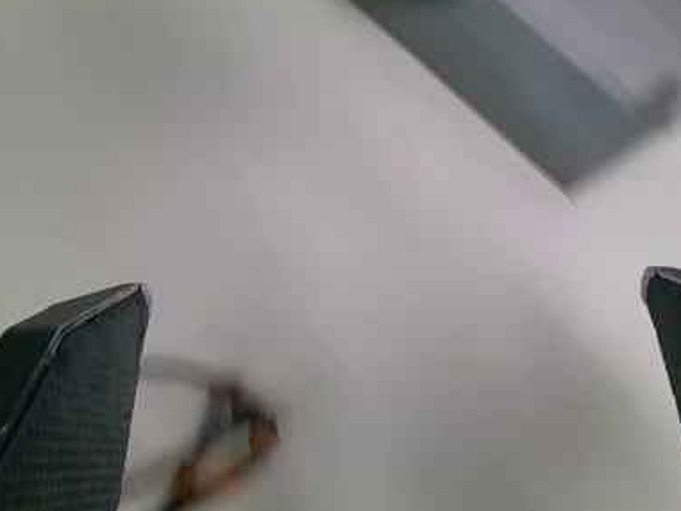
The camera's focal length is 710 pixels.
Input: How far does the point at [252, 495] lie from the point of view of this shot?
Output: approximately 164mm
Input: Assess if the point at [529, 140] is at a larger distance from the camera than the point at [75, 335]. Answer yes or no.
Output: yes
Input: What's the z-distance of the point at [61, 465] from the camera?
Output: approximately 69mm
Input: Say the depth of the point at [54, 311].
Output: approximately 81mm
Input: Estimate the distance from the camera to the point at [522, 38].
Output: approximately 238mm
